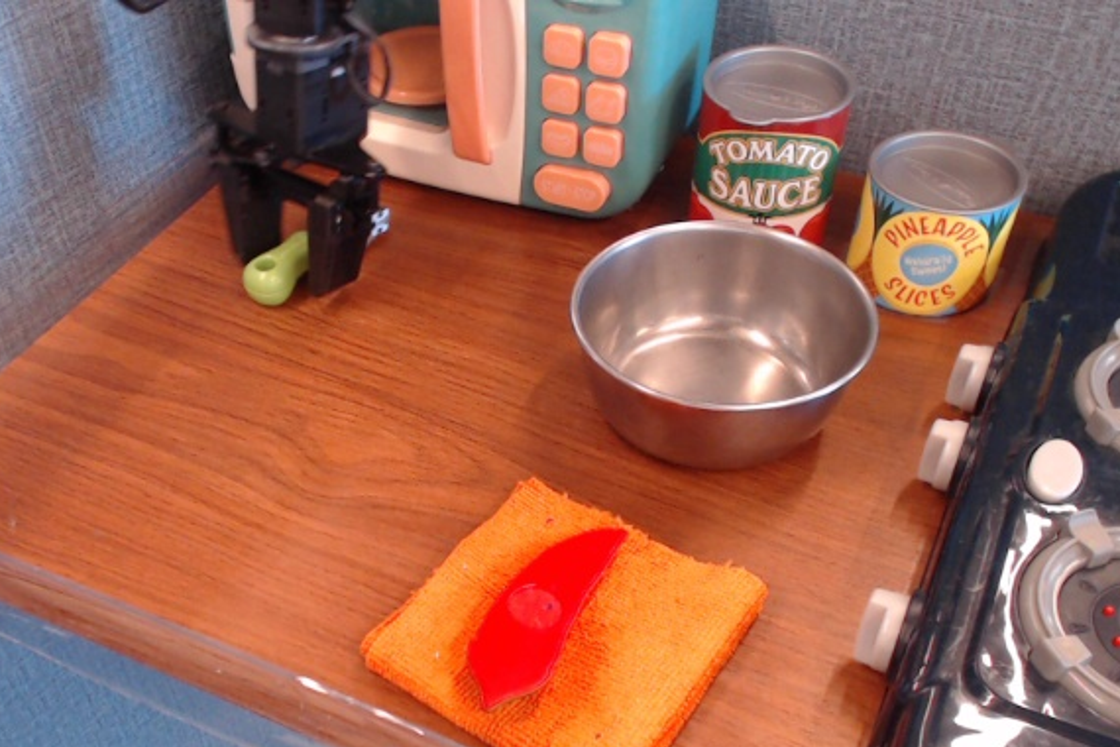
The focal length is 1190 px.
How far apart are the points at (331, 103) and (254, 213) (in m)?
0.072
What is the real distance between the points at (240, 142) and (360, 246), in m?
0.073
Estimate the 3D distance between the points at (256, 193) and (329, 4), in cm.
9.9
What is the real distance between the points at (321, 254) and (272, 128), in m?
0.057
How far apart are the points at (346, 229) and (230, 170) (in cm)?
6.5
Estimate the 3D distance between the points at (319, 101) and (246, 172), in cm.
5.6
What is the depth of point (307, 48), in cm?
49.1
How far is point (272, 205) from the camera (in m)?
0.570
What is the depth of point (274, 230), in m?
0.579
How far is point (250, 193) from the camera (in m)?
0.556
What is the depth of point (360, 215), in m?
0.519
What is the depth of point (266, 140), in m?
0.523
